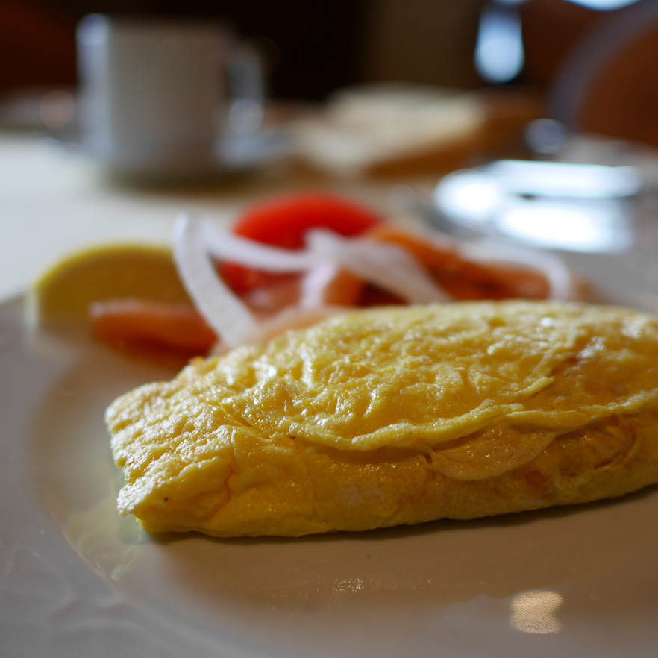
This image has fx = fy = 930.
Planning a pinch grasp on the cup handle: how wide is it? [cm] approximately 2.2 cm
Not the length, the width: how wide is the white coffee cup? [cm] approximately 7.4 cm
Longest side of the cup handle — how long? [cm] approximately 5.5 cm
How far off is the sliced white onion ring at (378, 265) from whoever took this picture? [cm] approximately 28.4 cm
